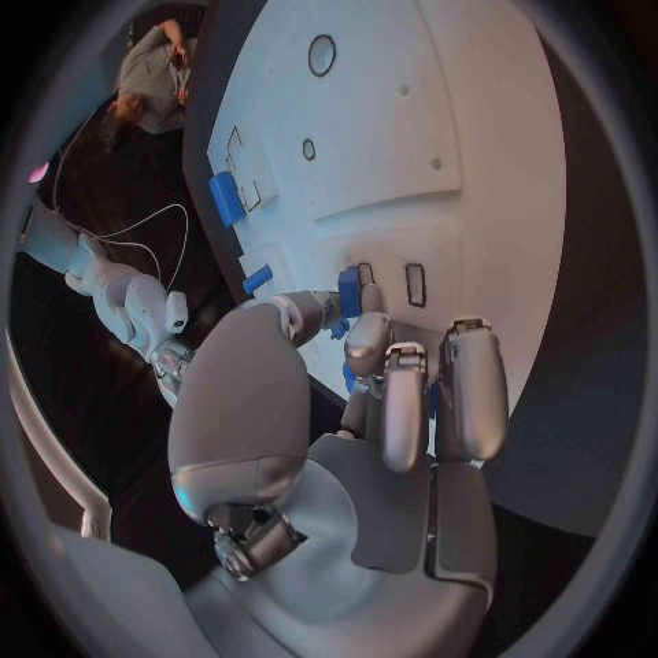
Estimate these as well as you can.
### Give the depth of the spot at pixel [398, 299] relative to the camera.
12.1 centimeters

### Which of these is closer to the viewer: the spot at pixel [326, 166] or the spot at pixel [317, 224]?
the spot at pixel [326, 166]

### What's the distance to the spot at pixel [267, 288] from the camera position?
25.6 centimeters

